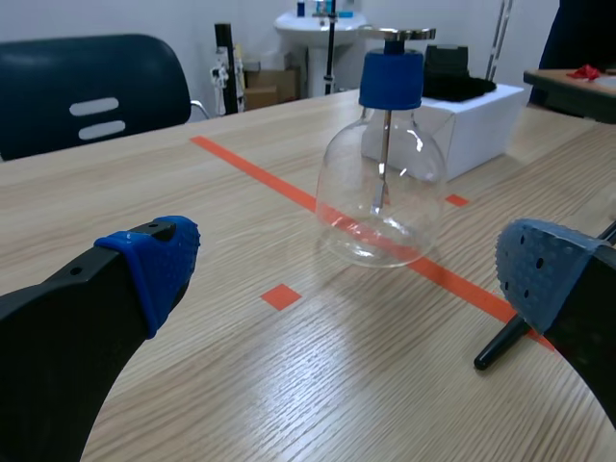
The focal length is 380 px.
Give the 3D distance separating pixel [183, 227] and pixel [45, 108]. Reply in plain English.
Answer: Around 35.3 inches.
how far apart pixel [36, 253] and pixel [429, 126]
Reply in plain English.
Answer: Straight line: 14.2 inches.
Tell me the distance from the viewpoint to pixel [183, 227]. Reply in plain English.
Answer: Its depth is about 4.1 inches.
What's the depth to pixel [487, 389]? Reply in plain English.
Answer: Close to 7.6 inches.
